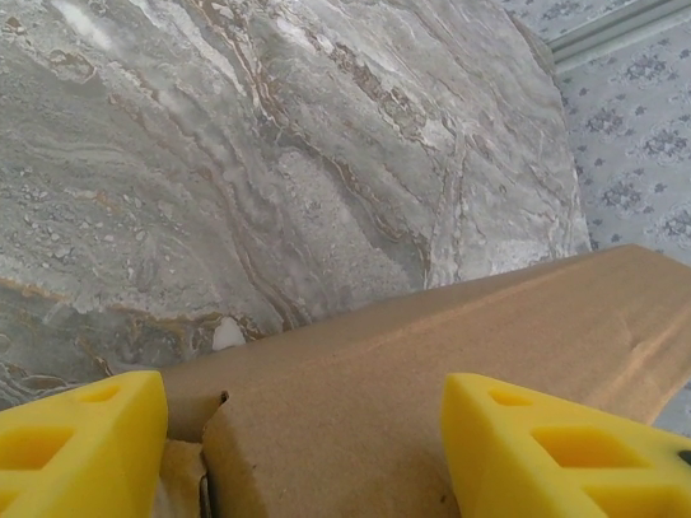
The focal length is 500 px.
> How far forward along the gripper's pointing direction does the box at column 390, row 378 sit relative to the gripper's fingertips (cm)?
1.8 centimetres in the pointing direction.
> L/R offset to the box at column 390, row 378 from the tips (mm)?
Should be 20 millimetres right.
